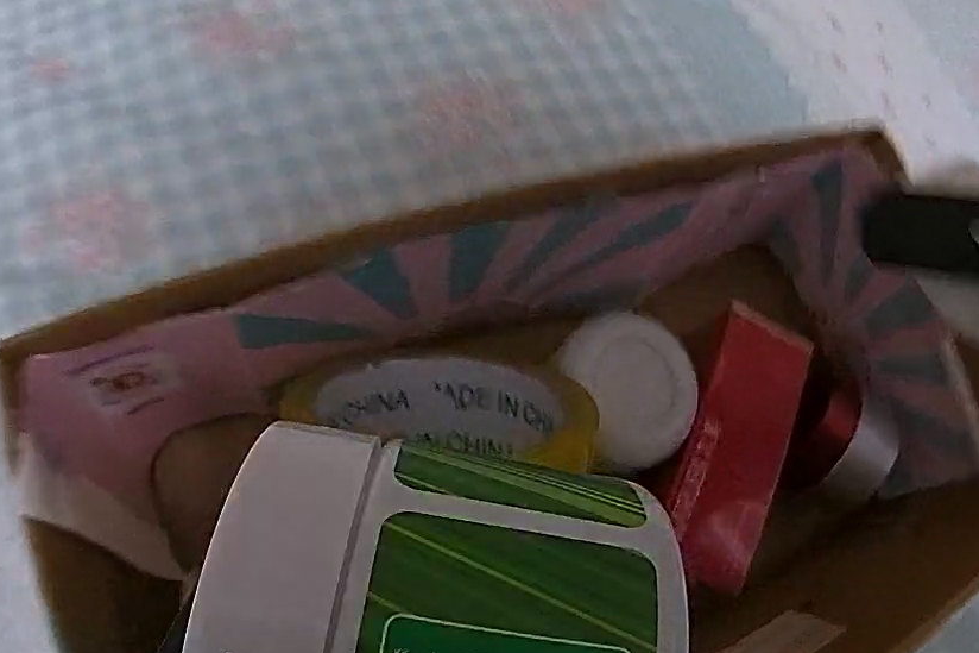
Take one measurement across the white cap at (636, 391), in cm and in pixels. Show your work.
Real size ≈ 5.5 cm
Edge pixels: (600, 316), (669, 458)
Apparent size = √((669 - 600)² + (458 - 316)²) = 158 px
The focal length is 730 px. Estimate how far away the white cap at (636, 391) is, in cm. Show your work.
Depth = focal length · real size / apparent size = 730 · 5.5 / 158 = 25.4 cm
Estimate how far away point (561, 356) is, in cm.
24.6
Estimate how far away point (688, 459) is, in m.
0.243
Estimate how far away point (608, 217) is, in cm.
21.4
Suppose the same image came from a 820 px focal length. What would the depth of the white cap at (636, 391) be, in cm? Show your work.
Depth = focal length · real size / apparent size = 820 · 5.5 / 158 = 28.5 cm
